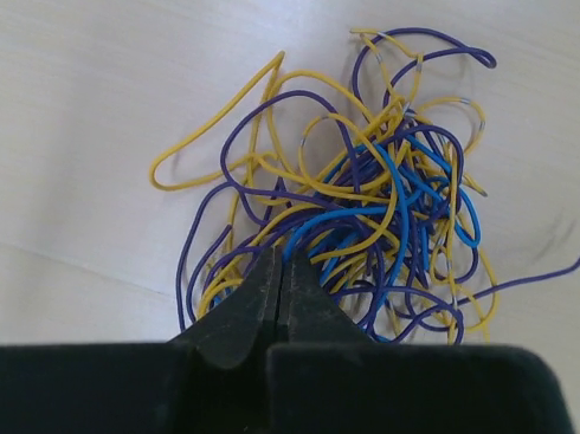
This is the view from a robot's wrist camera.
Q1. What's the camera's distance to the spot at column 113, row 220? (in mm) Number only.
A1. 173

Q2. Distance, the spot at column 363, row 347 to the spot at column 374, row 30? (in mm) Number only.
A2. 158

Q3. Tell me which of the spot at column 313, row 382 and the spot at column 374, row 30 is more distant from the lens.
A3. spot at column 374, row 30

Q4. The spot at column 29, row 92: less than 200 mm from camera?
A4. Yes.

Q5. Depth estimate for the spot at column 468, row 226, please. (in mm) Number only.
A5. 178

